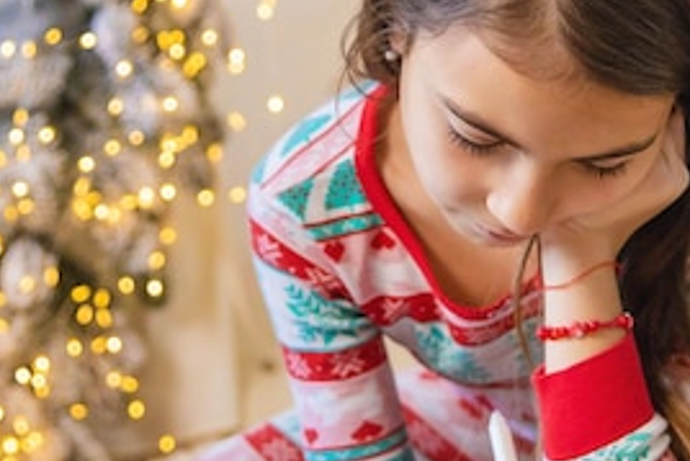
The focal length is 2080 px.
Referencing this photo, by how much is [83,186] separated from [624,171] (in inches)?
57.6

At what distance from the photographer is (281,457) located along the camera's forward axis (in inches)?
58.8

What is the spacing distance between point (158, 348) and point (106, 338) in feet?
0.38

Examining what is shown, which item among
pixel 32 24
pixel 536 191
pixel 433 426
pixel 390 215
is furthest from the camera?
pixel 32 24

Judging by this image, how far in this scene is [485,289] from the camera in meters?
1.26

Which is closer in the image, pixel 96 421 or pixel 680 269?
pixel 680 269

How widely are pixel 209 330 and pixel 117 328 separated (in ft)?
0.47

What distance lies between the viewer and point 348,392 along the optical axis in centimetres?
126

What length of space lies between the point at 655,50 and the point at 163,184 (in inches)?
59.6

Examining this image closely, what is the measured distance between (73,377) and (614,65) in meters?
1.55

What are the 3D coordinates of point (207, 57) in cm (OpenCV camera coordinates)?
(-17, -21, 252)

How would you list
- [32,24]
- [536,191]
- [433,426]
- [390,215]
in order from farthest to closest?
[32,24] → [433,426] → [390,215] → [536,191]

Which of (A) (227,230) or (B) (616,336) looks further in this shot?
(A) (227,230)

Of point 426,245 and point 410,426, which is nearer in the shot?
point 426,245

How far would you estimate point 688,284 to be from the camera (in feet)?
3.89

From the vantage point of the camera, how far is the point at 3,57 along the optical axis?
95.2 inches

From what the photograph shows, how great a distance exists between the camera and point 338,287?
126cm

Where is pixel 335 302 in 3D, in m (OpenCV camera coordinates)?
(-0.01, 0.04, 1.26)

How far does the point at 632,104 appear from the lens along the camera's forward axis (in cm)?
101

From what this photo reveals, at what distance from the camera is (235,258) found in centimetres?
281

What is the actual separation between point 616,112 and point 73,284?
1.55 m

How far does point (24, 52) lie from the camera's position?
2.41m

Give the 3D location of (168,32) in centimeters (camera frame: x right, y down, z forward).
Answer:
(-21, -24, 248)
